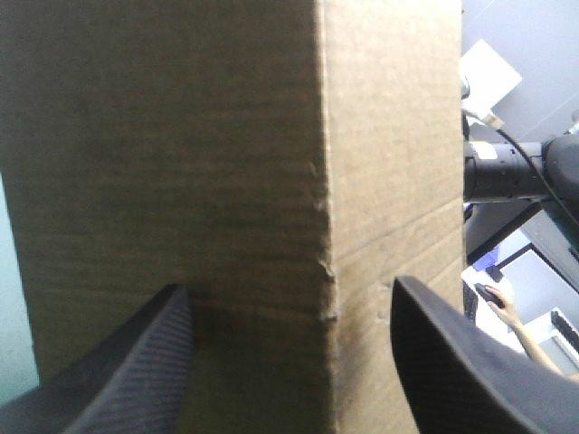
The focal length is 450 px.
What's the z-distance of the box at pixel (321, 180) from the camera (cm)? 9.9
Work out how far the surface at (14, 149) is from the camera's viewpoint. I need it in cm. 14.3
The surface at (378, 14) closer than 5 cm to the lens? No
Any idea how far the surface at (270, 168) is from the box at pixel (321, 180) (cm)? 1.3
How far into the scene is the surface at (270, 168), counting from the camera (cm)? 10.3
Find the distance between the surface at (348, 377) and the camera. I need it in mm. 112
